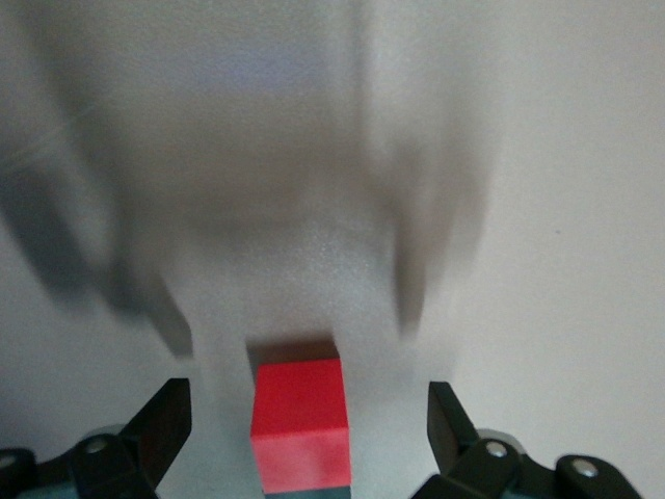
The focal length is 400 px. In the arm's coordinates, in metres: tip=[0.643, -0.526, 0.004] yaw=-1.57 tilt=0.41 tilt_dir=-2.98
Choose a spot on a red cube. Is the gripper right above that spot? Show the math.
Red cube: pixel (298, 436)
Where the gripper would land: (310, 406)
Offset right in the picture ≈ -0.003 m
Offset up in the picture ≈ 0.019 m, after correcting for the viewing angle (in raw pixels, the point is below the landing spot)
Picture right, in the arm's axes = (cos(yaw), sin(yaw)) = (cos(-1.57), sin(-1.57)) = (0.001, -1.000)
Picture up, in the arm's axes = (-sin(yaw), cos(yaw)) = (1.000, 0.001)
Move = offset right * picture right + offset up * picture up = -0.003 * (0.001, -1.000) + 0.019 * (1.000, 0.001) = (0.019, 0.003) m
Target = tip + move = (0.643, -0.526) + (0.019, 0.003) = (0.662, -0.523) m
Distance to move = sqrt(0.019^2 + 0.003^2) = 0.019 m
Lined up (within 0.02 m)? 0.019 < 0.02, so yes
